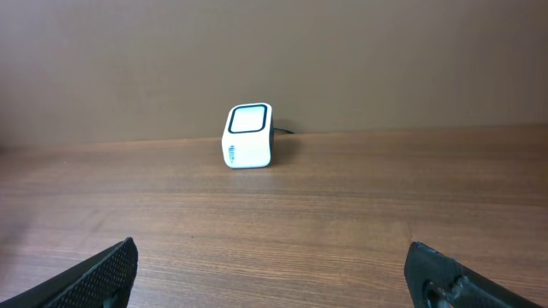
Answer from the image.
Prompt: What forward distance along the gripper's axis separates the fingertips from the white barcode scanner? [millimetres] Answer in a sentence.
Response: Looking down the gripper's axis, the fingertips are behind the white barcode scanner by 399 mm.

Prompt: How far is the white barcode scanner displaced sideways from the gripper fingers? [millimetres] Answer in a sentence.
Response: The left-right offset of the white barcode scanner with respect to the end effector is 44 mm to the left.

